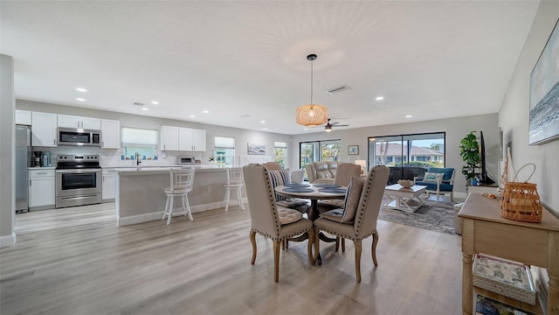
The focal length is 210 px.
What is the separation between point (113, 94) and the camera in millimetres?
4273

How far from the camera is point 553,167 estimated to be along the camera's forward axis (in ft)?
4.70

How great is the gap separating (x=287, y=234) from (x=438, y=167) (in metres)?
6.96

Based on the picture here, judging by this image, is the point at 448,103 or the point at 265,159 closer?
the point at 448,103

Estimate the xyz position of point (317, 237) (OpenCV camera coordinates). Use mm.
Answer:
(418, 880, 2305)

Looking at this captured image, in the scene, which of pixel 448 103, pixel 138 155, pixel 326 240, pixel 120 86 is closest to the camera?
pixel 326 240

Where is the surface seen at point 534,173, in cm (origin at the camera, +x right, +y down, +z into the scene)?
(233, 15, 192)

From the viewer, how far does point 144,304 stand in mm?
1667

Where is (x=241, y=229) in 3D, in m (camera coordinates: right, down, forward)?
(-0.62, 1.17, 3.41)

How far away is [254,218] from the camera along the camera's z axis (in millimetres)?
2240

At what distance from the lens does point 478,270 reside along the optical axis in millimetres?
1856

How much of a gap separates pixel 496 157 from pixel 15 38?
393 inches

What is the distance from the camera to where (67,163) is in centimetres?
518

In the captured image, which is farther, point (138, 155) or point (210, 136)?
point (210, 136)

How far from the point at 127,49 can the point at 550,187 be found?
416 centimetres

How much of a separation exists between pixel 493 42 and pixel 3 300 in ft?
17.3

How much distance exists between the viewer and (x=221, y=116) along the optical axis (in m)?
6.57

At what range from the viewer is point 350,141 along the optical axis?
29.8 ft

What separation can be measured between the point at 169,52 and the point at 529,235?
139 inches

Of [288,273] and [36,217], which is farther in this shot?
[36,217]

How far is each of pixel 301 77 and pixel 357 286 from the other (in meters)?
2.88

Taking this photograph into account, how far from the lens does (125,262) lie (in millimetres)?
2346

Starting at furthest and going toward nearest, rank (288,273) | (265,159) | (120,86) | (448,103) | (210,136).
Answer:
(265,159)
(210,136)
(448,103)
(120,86)
(288,273)
